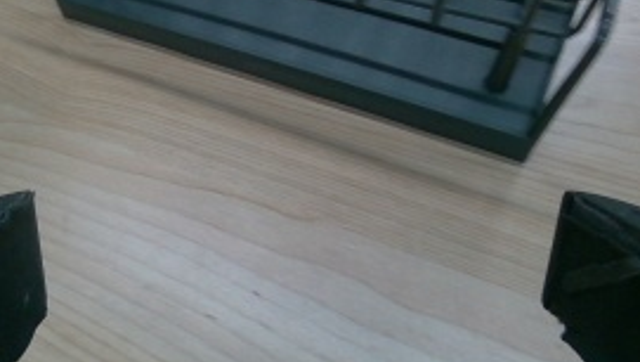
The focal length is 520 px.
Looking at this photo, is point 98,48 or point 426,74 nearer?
point 426,74

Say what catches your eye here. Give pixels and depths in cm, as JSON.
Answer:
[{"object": "basket", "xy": [341, 13], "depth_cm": 22.2}]

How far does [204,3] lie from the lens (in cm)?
23.1

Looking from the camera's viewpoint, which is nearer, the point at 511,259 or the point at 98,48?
the point at 511,259

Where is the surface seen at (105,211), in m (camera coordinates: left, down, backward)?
(0.084, 0.012, -0.192)

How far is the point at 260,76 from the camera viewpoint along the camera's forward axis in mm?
228

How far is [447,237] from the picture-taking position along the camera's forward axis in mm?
190

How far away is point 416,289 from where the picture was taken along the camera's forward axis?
0.589 ft

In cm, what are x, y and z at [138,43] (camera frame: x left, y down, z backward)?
(8.9, -6.7, -24.1)

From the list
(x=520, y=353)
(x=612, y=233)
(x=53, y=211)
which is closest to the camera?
(x=612, y=233)

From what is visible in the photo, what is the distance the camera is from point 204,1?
23.1 cm

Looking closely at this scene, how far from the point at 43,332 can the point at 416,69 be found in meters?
0.169

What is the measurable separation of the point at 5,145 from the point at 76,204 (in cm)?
5.0

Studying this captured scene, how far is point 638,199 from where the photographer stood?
0.659ft

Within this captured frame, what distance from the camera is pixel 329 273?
0.597 feet

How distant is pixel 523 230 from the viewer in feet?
0.633

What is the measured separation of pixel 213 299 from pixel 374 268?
0.057 meters
